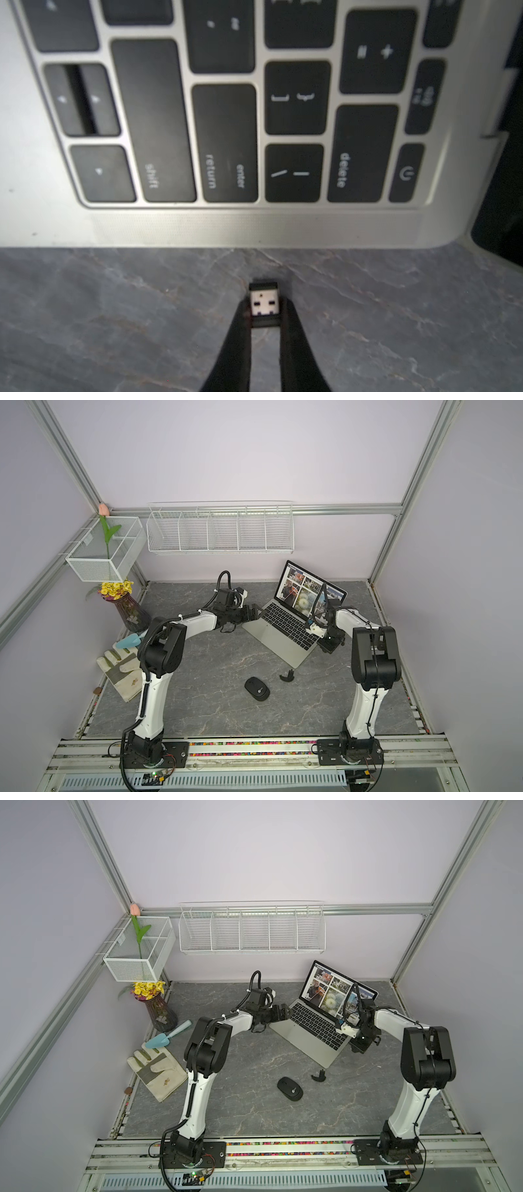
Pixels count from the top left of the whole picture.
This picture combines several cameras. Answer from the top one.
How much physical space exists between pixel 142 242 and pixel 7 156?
0.043 metres

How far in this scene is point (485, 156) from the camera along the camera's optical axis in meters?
0.061

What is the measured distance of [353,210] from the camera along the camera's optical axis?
0.068 m

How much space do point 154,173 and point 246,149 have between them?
28 mm

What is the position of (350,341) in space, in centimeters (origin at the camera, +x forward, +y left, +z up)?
(10.4, -4.1, -6.3)

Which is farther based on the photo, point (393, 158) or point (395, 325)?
point (395, 325)

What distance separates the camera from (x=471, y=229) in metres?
0.070

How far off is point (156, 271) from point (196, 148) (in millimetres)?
56

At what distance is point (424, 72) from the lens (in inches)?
2.05

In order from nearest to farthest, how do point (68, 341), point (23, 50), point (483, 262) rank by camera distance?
1. point (23, 50)
2. point (483, 262)
3. point (68, 341)

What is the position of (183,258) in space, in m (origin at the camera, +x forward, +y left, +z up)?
(0.088, 0.031, -0.023)

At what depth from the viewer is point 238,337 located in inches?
3.04

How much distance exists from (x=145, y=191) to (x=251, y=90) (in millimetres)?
42

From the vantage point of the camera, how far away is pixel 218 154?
0.062m

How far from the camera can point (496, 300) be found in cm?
9.2

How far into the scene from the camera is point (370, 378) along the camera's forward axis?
11.4cm

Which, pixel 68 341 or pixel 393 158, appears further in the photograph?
pixel 68 341

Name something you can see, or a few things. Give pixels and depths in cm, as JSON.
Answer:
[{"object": "wireless mouse receiver", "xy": [264, 303], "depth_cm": 9.2}, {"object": "laptop", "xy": [183, 228], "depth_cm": 7.1}]
